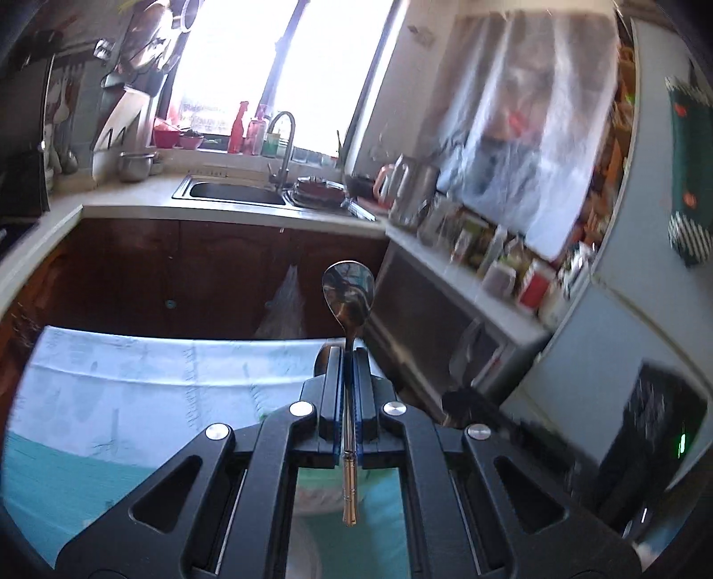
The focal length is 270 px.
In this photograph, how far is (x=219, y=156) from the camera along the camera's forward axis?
3.401 feet

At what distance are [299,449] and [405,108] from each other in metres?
1.535

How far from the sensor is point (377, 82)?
45.62 inches

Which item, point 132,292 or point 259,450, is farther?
point 132,292

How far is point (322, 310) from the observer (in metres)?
1.054

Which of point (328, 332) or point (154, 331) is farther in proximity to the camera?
point (328, 332)

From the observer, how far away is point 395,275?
96.0 cm

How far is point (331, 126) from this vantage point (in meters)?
1.299

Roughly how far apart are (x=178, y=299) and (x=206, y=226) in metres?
0.261

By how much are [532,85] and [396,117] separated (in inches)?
28.84

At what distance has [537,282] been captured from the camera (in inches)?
27.77

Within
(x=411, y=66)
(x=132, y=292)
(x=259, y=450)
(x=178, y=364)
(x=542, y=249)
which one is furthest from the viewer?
(x=411, y=66)

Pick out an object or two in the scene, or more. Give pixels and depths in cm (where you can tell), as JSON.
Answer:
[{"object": "thin steel spoon", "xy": [348, 290], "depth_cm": 13.6}, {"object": "fridge", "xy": [646, 312]}, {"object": "table", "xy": [111, 392]}]

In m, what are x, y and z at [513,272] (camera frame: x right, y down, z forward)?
(0.500, -0.026, 0.734)

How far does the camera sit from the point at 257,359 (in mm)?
429

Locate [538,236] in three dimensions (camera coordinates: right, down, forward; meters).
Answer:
(0.655, -0.157, 0.782)

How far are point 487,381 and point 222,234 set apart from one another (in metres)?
0.839

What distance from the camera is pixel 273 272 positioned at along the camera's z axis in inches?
34.55
